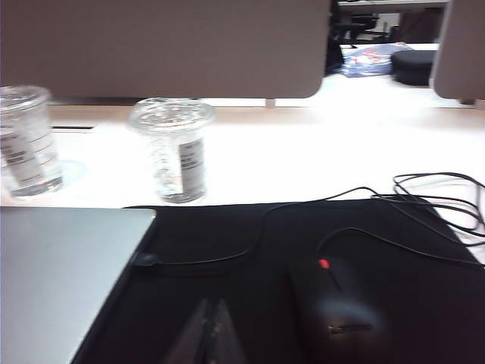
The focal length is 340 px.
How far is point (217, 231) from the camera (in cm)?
35.3
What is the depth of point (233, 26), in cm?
61.1
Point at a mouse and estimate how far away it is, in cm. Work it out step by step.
Pixel: (342, 327)
Edge pixels: (296, 317), (375, 306)
Apparent size = sqrt((375 - 296)^2 + (317 - 306)^2) = 80 px
Physical size: about 5.5 cm
Distance from the camera = focal length * physical size / apparent size = 340 * 5.5 / 80 = 23.4 cm
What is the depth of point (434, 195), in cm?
40.7
